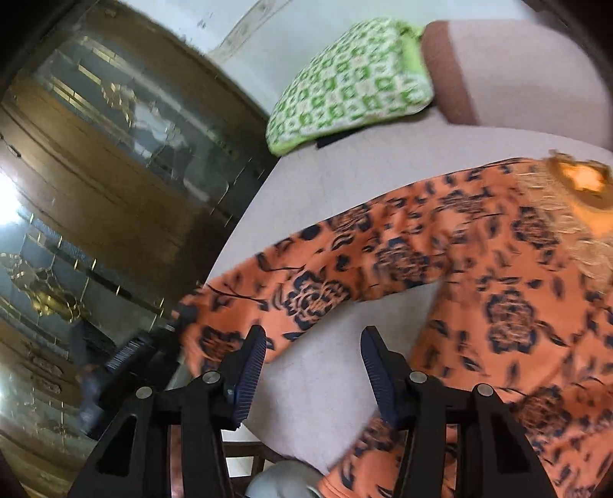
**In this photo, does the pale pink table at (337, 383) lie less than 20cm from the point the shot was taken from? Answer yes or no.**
No.

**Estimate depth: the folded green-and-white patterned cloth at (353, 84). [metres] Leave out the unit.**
0.413

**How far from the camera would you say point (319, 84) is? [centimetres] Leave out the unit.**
47.0

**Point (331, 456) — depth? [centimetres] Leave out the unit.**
22.7

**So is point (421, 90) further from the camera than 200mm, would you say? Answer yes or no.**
Yes.

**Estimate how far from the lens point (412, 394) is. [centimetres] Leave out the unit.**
6.4

